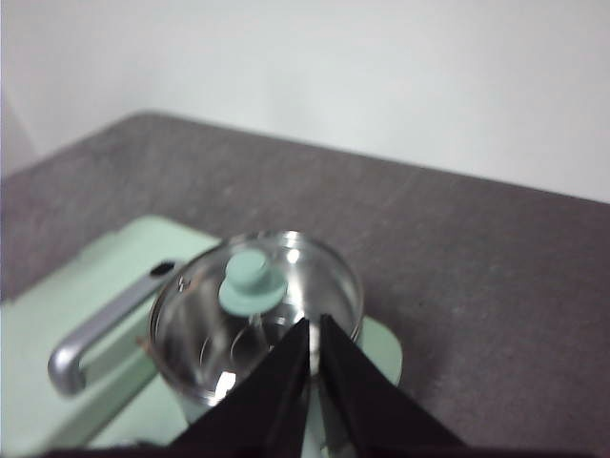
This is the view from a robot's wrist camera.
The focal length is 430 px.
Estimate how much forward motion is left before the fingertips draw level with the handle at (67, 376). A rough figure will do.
Approx. 157 millimetres

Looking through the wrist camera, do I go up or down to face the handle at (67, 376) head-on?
Down

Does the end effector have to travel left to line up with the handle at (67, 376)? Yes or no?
Yes

